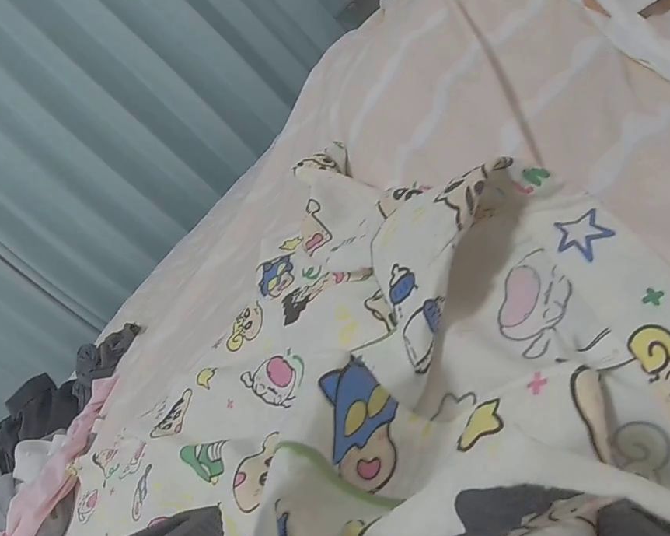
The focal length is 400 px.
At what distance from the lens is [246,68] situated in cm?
139.9

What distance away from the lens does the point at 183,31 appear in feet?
4.282

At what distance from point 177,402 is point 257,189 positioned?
410 millimetres

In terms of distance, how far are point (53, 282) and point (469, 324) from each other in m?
1.906

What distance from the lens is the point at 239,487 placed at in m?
0.195

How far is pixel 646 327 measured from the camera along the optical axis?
0.107 metres

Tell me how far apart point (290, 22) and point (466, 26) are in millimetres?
1384

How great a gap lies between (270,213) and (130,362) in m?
0.405

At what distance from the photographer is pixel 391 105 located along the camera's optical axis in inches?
11.78

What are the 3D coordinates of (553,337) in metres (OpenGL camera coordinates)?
(0.081, -0.025, -0.134)

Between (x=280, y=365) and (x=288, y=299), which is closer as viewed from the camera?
(x=280, y=365)

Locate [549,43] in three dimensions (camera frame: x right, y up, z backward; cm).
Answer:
(13.4, 15.0, -22.3)

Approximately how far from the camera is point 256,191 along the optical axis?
2.169 feet

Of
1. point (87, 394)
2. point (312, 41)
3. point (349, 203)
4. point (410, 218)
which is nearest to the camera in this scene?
point (410, 218)

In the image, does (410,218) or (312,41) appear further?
(312,41)

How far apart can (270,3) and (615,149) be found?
1554 mm

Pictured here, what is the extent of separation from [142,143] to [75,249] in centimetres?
52.5

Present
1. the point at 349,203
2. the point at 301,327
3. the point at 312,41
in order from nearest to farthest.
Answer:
the point at 301,327, the point at 349,203, the point at 312,41

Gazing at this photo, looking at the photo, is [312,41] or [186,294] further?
[312,41]

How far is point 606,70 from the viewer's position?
0.185 metres

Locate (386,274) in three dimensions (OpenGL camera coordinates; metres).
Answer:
(0.025, -0.003, -0.194)

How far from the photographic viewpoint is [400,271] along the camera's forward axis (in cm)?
18.6

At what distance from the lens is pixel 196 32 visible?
1.314 m
